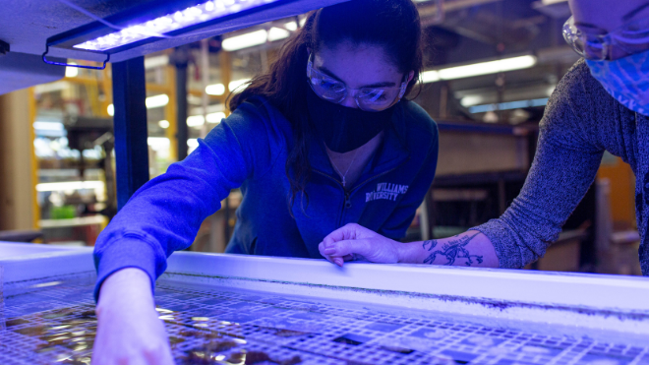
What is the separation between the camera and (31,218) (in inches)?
150

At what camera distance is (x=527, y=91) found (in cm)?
1070

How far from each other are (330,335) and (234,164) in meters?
0.48

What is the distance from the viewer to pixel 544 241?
1140 millimetres

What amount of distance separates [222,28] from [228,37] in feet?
11.9

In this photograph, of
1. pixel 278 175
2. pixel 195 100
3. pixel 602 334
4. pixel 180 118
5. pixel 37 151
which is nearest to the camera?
pixel 602 334

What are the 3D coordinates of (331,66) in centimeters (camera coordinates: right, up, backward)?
(2, 25, -100)

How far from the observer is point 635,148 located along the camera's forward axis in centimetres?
96

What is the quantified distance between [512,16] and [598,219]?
5.07 meters

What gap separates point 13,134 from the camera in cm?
375

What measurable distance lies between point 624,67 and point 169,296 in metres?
0.91

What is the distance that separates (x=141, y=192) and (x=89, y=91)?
18.2 ft

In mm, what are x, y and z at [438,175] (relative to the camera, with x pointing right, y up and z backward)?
(764, 46, -3133)

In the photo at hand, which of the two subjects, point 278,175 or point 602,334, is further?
point 278,175

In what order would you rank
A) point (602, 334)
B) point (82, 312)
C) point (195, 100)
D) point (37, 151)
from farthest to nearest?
point (195, 100) → point (37, 151) → point (82, 312) → point (602, 334)

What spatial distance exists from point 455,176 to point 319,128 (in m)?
2.01

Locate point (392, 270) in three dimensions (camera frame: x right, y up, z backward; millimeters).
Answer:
(123, -157, -836)

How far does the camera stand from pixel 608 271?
377cm

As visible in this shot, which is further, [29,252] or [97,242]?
[29,252]

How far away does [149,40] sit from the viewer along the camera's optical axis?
39.0 inches

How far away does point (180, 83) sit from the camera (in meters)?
3.58

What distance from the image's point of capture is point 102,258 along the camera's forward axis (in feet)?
2.12

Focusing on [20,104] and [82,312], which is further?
[20,104]
